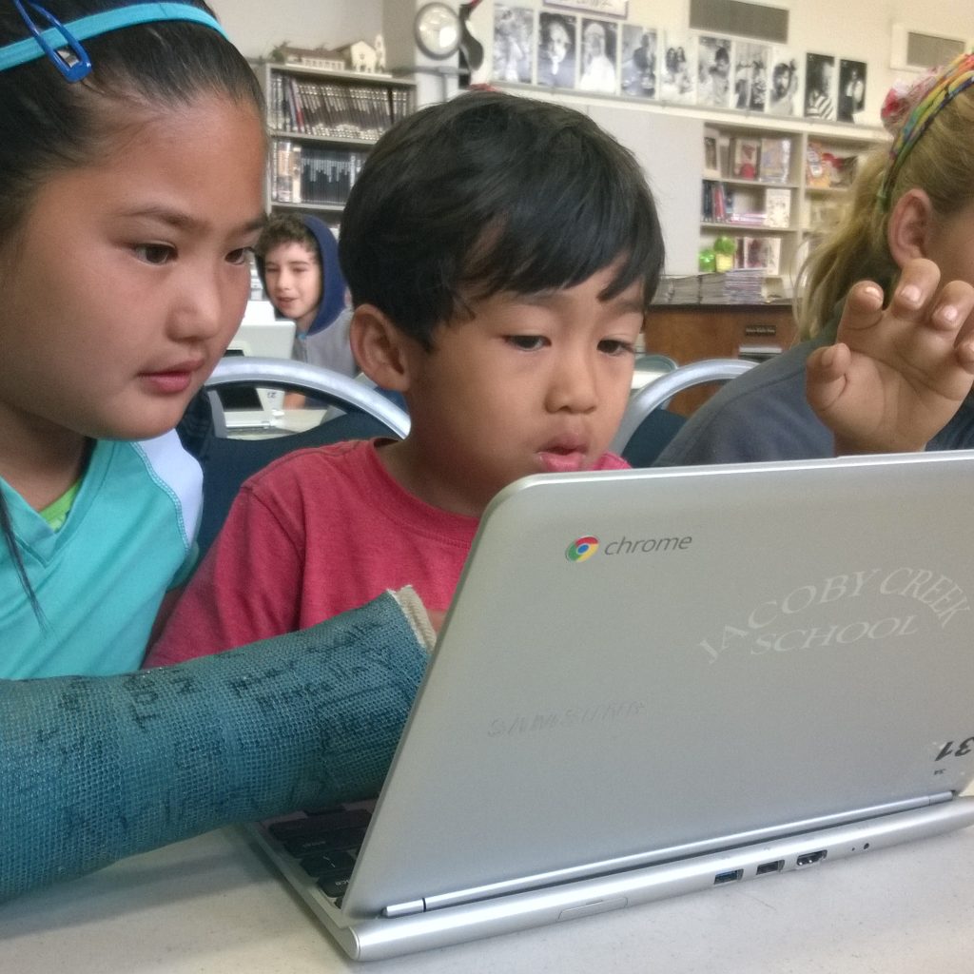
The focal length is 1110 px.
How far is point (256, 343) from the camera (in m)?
1.974
